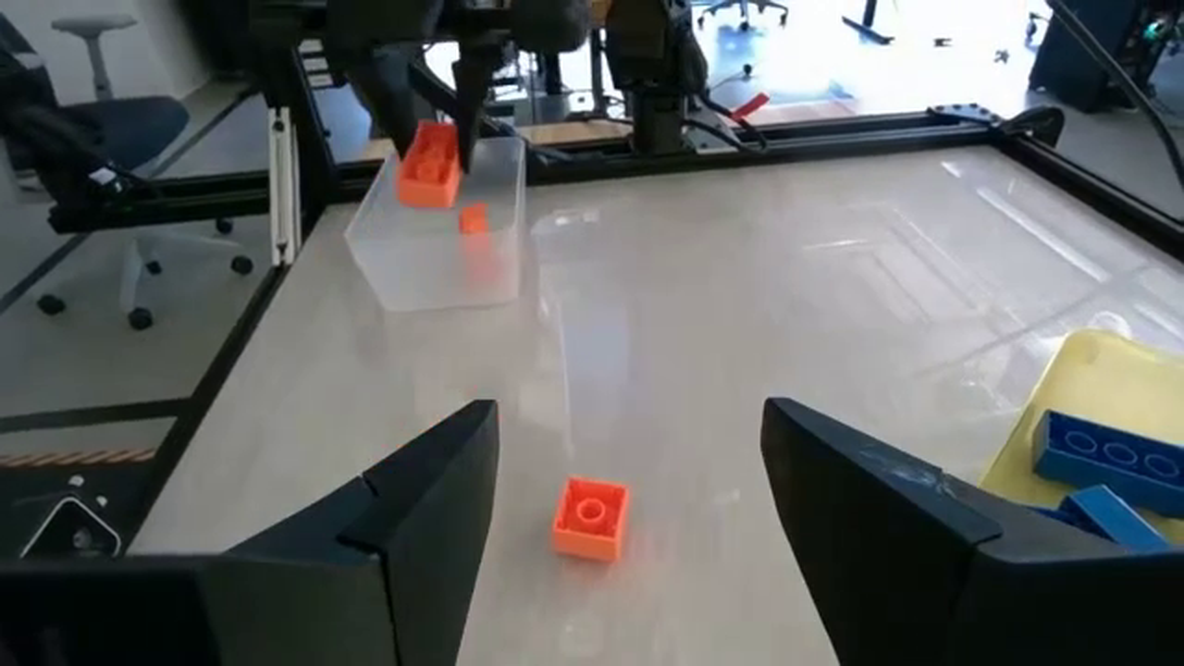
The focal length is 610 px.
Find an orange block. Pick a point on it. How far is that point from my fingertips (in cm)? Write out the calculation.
Where the fingertips would meet: at (647, 430), depth: about 10.9 cm
Orange block: at (594, 502), depth: about 29.5 cm
Ahead = object depth - fingertip depth = 29.5 - 10.9 = 18.6 cm
Right of the fingertips: about -0.7 cm
Down from the fingertips: about 6.7 cm
Distance = sqrt(ahead^2 + right^2 + down^2) = sqrt(18.6^2 + (-0.7)^2 + 6.7^2) = 19.8 cm
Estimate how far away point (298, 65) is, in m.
0.56
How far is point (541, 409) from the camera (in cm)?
38.0
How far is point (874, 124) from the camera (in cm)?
67.3
